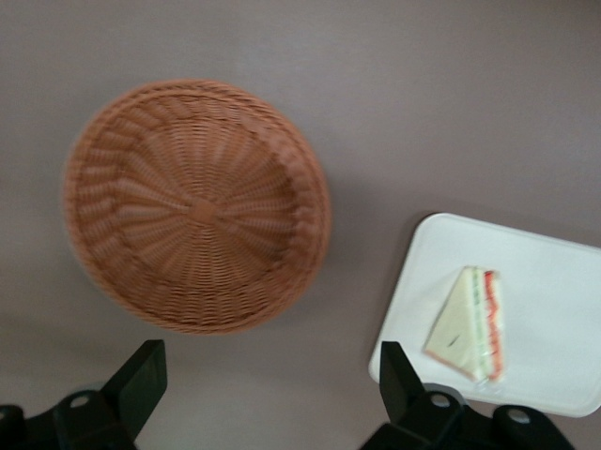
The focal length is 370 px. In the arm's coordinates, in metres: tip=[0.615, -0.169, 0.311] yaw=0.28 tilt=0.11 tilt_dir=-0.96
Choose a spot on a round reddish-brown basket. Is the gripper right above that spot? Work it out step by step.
Round reddish-brown basket: pixel (197, 202)
Spot straight below the gripper: (282, 209)
Error right in the picture ≈ -0.103 m
Error up in the picture ≈ 0.011 m
Picture right, in the arm's axes = (cos(yaw), sin(yaw)) = (cos(0.28), sin(0.28)) = (0.961, 0.276)
Picture up, in the arm's axes = (-sin(yaw), cos(yaw)) = (-0.276, 0.961)
Move = error right * picture right + error up * picture up = -0.103 * (0.961, 0.276) + 0.011 * (-0.276, 0.961) = (-0.102, -0.018) m
Target = tip + move = (0.615, -0.169) + (-0.102, -0.018) = (0.513, -0.187) m
Distance to move = sqrt((-0.102)^2 + (-0.018)^2) = 0.104 m
Lined up (within 0.02 m)? 0.104 >= 0.02, so no
